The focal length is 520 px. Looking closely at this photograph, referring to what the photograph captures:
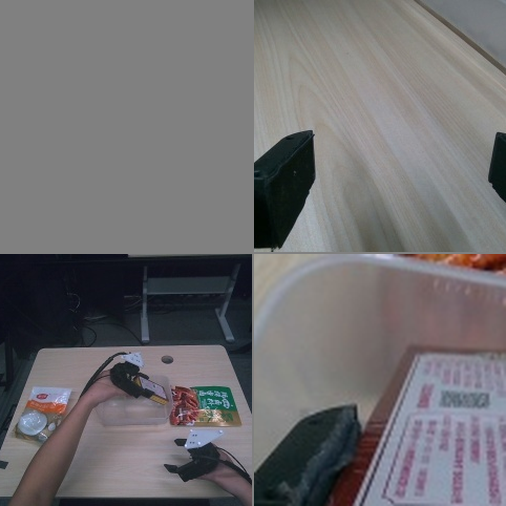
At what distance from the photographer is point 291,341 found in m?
0.168

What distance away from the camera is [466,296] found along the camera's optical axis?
0.164m

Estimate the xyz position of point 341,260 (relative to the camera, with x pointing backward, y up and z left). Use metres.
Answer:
(-0.168, 0.037, 0.011)

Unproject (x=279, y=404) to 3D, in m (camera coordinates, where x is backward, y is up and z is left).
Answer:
(-0.167, -0.008, 0.030)

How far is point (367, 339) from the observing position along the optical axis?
0.618 ft

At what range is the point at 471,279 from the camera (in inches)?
6.29

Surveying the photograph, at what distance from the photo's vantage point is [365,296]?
6.91 inches

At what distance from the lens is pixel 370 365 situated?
0.197 metres

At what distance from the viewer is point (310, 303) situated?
6.70 inches

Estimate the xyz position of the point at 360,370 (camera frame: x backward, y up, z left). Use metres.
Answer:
(-0.197, 0.003, 0.006)

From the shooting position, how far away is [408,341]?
0.187 meters

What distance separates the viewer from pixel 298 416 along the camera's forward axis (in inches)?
7.02
